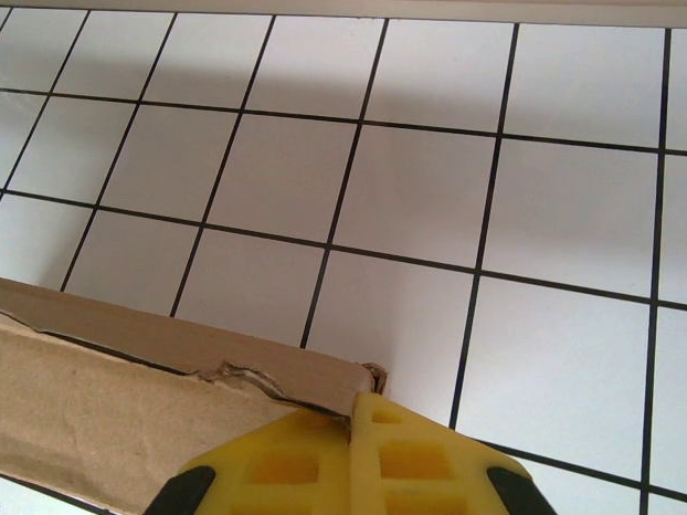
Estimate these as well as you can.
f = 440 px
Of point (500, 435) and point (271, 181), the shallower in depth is point (500, 435).
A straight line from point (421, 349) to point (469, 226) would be 87 millimetres long.
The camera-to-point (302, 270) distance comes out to 299 millimetres.
